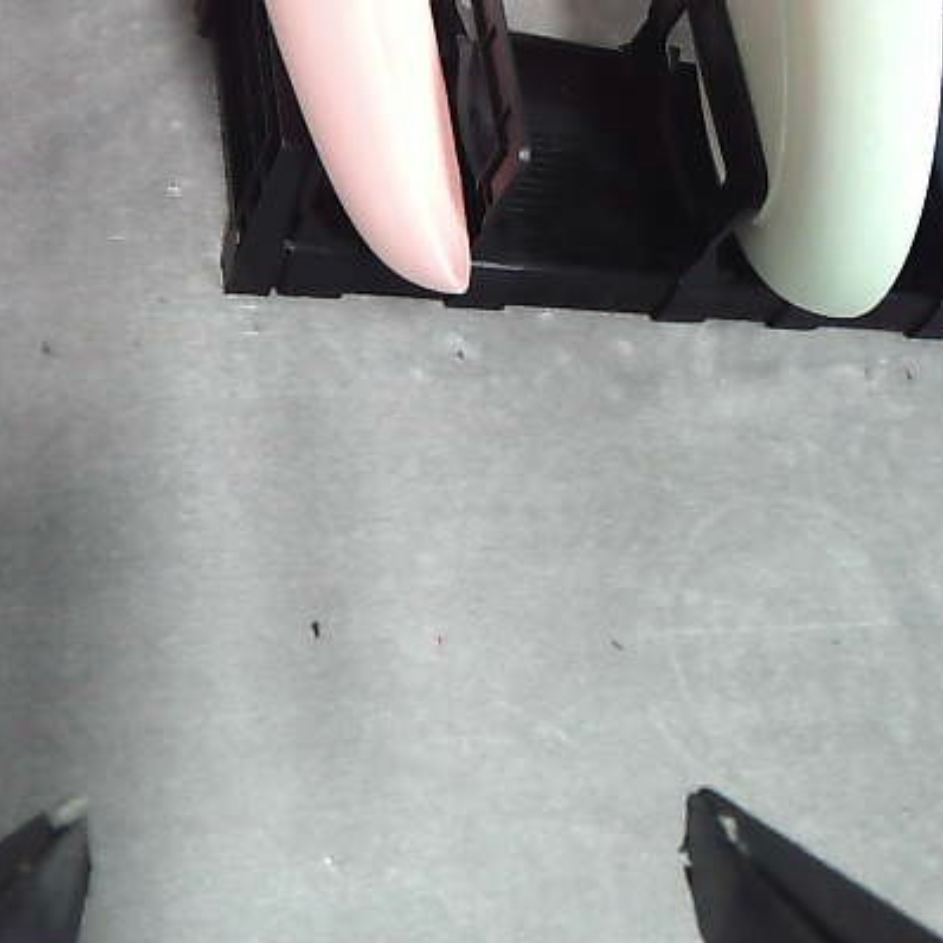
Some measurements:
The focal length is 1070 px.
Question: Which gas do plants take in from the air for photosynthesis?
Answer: Carbon dioxide.

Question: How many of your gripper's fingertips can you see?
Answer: Two.

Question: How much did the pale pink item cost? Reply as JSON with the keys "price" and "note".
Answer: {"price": null, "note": "The price can't be told from the photo."}

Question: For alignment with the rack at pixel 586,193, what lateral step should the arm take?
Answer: right: 7.5 centimetres

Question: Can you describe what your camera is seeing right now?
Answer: I see a grey, slightly scuffed surface with a black plastic rack at the top, holding a pale pink item and a pale green item that look like dishes standing on edge. The dark tips of my gripper show at the two bottom corners, with nothing between them.

